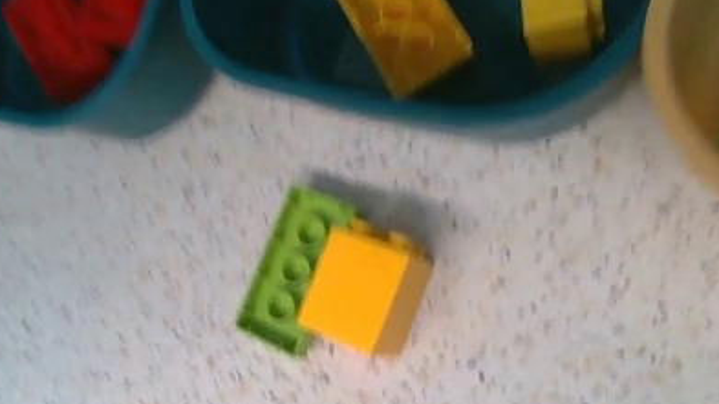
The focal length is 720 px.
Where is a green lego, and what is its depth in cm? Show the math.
Pixel: (295, 247)
Edge pixels: (269, 343), (328, 195)
Span in pixels = √((328 - 269)² + (343 - 195)²) = 159 px
Physical span ≈ 6.4 cm
Distance = focal length · physical span / span in pixels = 720 · 6.4 / 159 = 29.0 cm
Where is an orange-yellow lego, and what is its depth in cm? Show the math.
Pixel: (364, 297)
Edge pixels: (345, 345), (389, 234)
Span in pixels = √((389 - 345)² + (345 - 234)²) = 119 px
Physical span ≈ 4.2 cm
Distance = focal length · physical span / span in pixels = 720 · 4.2 / 119 = 25.4 cm
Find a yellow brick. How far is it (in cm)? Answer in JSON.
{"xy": [397, 10], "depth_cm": 26.6}
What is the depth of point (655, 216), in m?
0.239
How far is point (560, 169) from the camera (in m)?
0.255
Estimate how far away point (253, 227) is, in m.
0.311
